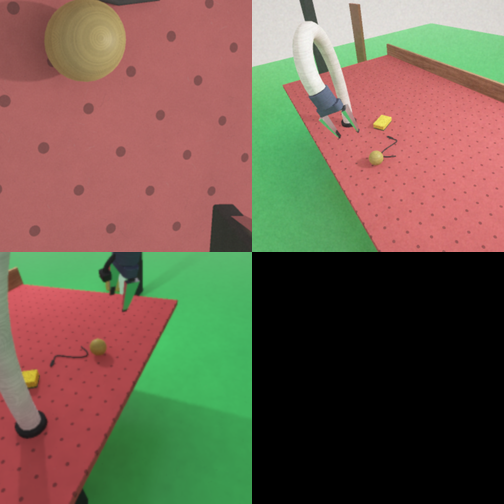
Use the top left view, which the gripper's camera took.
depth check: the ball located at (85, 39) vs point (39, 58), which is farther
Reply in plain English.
Point (39, 58) is the more distant one.

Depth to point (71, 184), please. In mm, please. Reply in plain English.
It's 352 millimeters away.

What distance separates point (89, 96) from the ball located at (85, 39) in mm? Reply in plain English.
roughly 85 millimeters

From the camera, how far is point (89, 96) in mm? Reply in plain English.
The depth is 347 millimeters.

